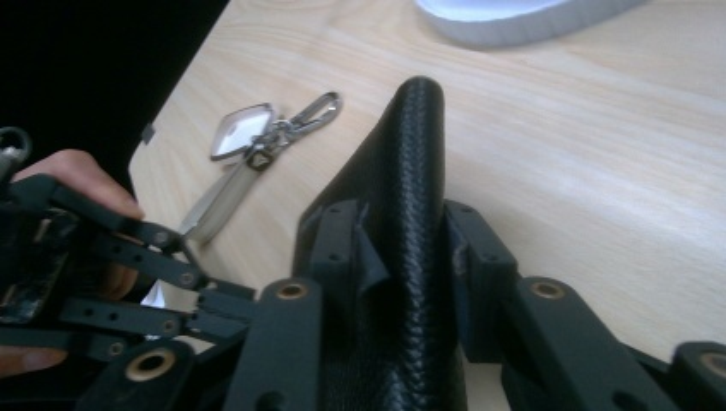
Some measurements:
more distant: pixel (319, 105) or pixel (204, 62): pixel (204, 62)
pixel (470, 57) / pixel (204, 62) distance: 35.3 centimetres
pixel (637, 69) camera depth: 12.6 centimetres
depth to pixel (470, 57): 17.5 centimetres
pixel (637, 59) depth estimate: 12.7 centimetres
farther item, pixel (583, 242) vs pixel (521, 319): pixel (583, 242)
